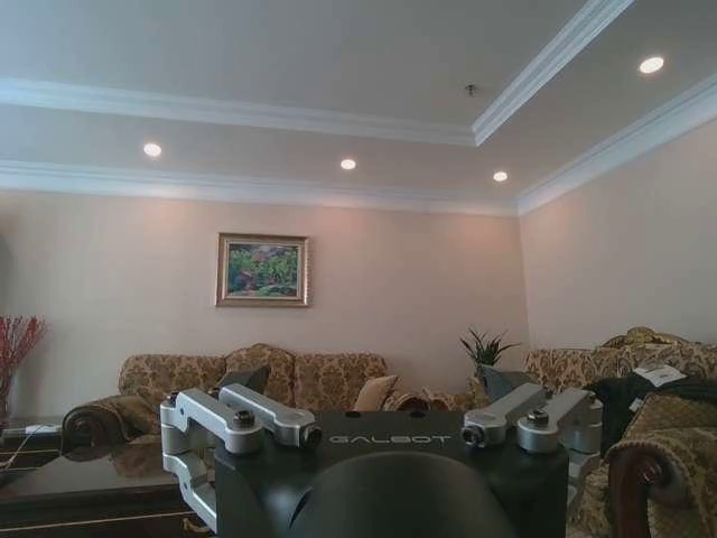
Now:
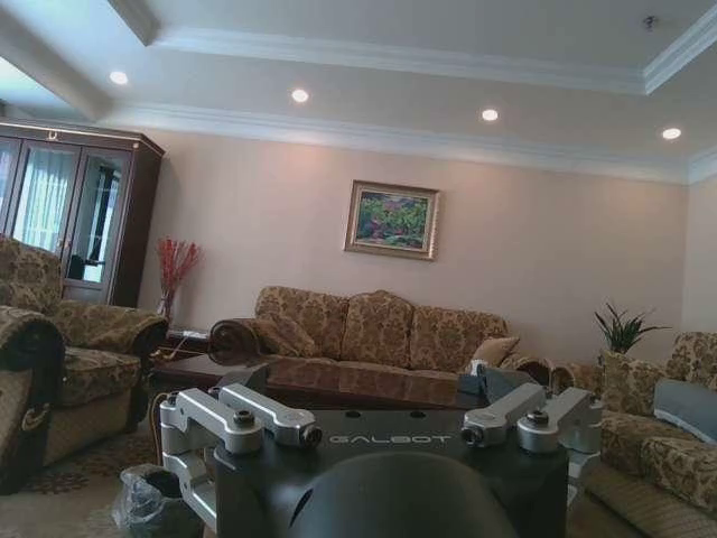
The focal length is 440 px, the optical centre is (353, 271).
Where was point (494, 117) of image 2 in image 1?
[352, 166]
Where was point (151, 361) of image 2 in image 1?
out of view
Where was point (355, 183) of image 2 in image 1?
[221, 235]
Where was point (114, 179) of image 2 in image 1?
out of view
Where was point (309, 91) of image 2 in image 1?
[163, 145]
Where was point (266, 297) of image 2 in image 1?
[130, 369]
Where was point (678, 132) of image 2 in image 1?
[505, 175]
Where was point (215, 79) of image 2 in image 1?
[49, 132]
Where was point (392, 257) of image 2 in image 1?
[267, 308]
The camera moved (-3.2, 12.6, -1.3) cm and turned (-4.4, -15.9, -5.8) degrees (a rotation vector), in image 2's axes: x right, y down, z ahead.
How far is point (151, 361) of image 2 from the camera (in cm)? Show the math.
Same point in image 1: out of view, so can't triangulate
Estimated depth: about 249.8 cm
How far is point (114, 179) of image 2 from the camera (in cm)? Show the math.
Same point in image 1: out of view, so can't triangulate
Estimated depth: about 360.7 cm
